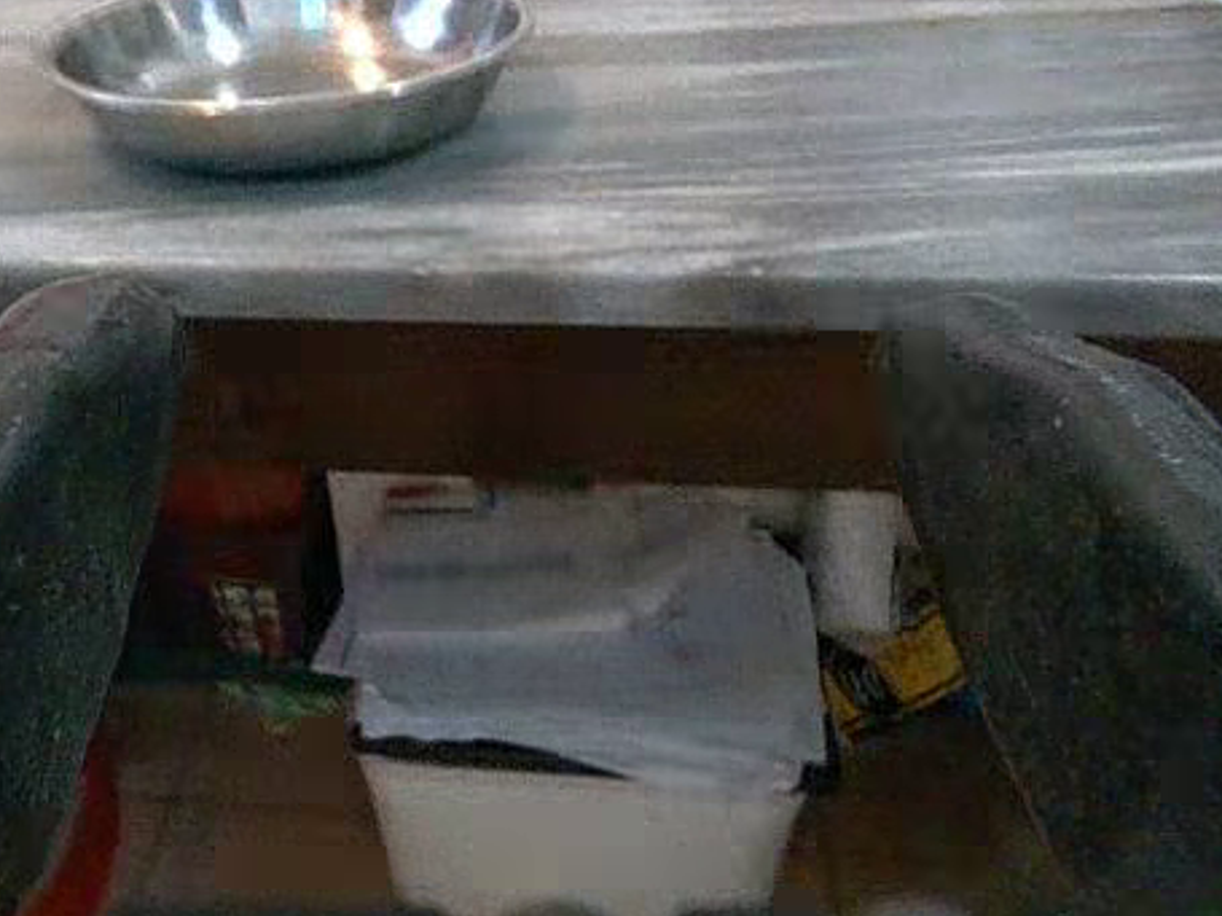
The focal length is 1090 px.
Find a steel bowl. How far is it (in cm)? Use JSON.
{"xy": [288, 63], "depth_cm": 38.6}
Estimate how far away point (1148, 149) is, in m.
0.313
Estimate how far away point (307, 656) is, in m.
1.085
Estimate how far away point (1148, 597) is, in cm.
6.5
